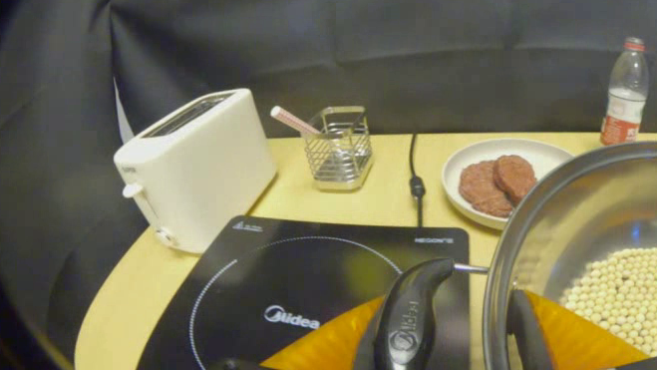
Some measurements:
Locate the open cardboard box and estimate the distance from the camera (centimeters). There isn't an open cardboard box in this view.
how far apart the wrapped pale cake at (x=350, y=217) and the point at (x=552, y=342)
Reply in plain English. This image doesn't seem to have a wrapped pale cake in it.
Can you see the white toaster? Yes.
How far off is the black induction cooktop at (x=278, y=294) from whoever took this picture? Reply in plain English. 27.3 centimetres, roughly.
